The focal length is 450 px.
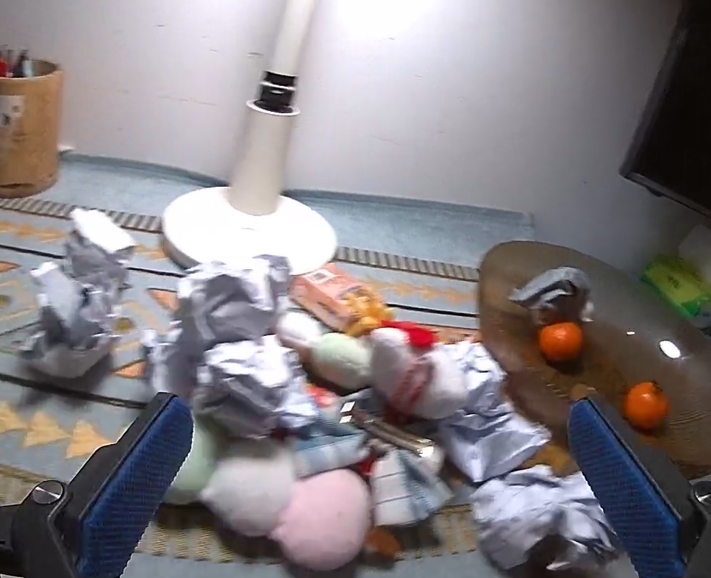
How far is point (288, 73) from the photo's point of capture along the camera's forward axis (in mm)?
354

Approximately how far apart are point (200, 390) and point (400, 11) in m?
0.396

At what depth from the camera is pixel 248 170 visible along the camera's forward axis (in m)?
0.392

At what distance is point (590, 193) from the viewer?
54.2 cm

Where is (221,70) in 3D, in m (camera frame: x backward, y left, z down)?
(-0.404, 0.137, -0.217)

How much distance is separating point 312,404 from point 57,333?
0.144 meters

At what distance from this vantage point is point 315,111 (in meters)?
0.443

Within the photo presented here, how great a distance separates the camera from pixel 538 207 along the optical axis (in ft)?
1.787

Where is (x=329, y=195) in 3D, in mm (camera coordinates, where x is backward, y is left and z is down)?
(-499, 30, -105)

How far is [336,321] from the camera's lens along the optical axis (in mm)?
334

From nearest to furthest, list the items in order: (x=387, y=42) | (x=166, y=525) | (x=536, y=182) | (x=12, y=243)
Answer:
(x=166, y=525) < (x=12, y=243) < (x=387, y=42) < (x=536, y=182)

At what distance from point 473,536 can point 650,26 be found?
1.932ft

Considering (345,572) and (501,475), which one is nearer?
(345,572)

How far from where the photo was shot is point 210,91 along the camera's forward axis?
415 millimetres

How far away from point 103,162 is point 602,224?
65.4 cm

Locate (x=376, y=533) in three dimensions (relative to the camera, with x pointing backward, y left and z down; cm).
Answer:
(-19.5, -0.9, 11.8)

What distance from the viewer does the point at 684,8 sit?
313 millimetres

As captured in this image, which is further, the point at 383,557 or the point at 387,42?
the point at 387,42

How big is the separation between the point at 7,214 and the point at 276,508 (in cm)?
36.2

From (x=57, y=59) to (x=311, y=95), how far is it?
0.944 feet

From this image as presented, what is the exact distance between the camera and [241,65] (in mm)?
403

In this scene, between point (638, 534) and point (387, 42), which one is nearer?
point (638, 534)

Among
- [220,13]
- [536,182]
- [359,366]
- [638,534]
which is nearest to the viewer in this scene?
[638,534]
